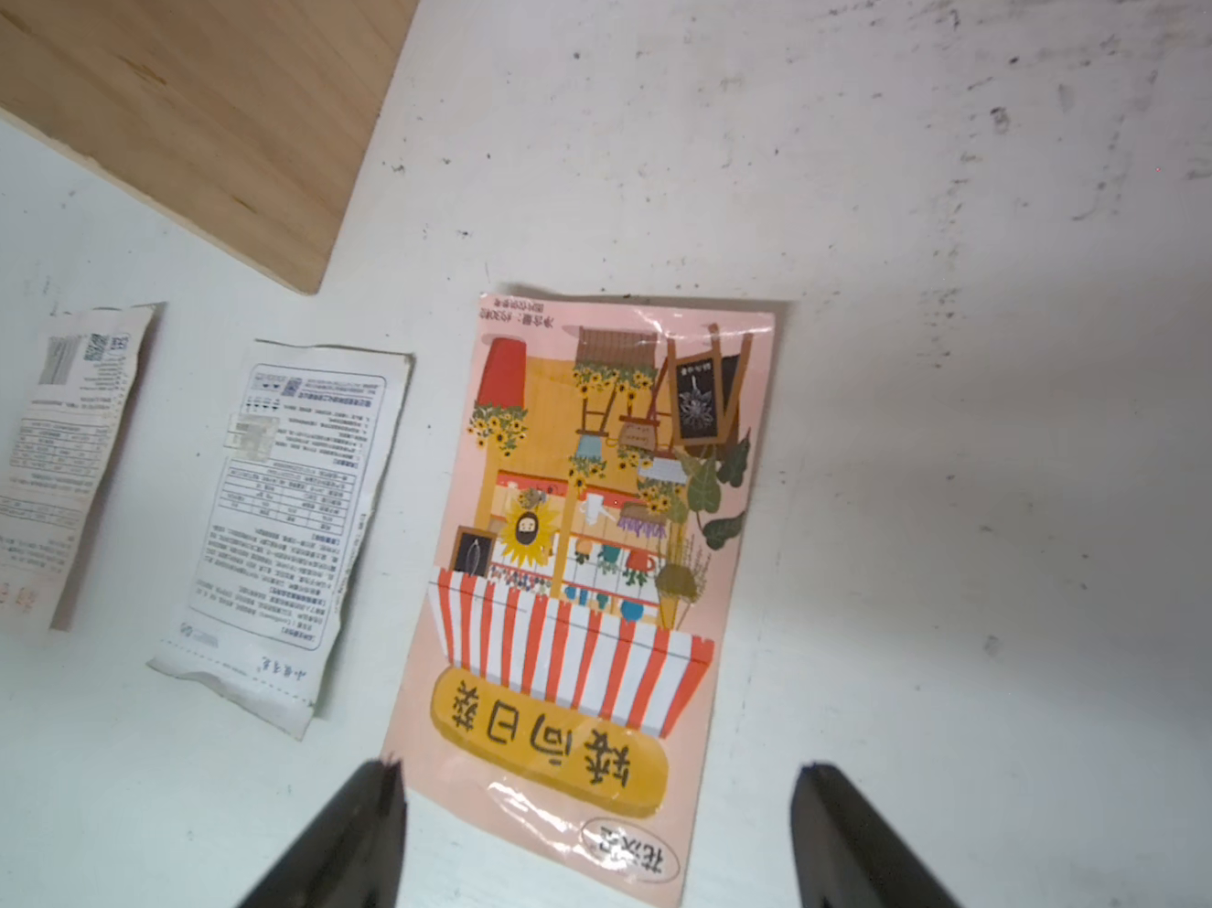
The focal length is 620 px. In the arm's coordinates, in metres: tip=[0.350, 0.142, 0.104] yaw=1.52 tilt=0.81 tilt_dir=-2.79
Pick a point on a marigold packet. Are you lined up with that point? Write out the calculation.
Marigold packet: pixel (552, 714)
Going straight down, the gripper lands at: (716, 717)
Offset right in the picture ≈ -0.054 m
Offset up in the picture ≈ -0.003 m
Picture right, in the arm's axes = (cos(yaw), sin(yaw)) = (cos(1.52), sin(1.52)) = (0.051, 0.999)
Picture up, in the arm's axes = (-sin(yaw), cos(yaw)) = (-0.999, 0.051)
Move = offset right × picture right + offset up × picture up = -0.054 × (0.051, 0.999) + (-0.003) × (-0.999, 0.051) = (0.000, -0.054) m
New position = tip + move = (0.350, 0.142) + (0.000, -0.054) = (0.350, 0.088) m
Length of the move = √(0.000² + (-0.054)²) = 0.054 m
Lined up (within 0.02 m)? 0.054 ≥ 0.02, so no
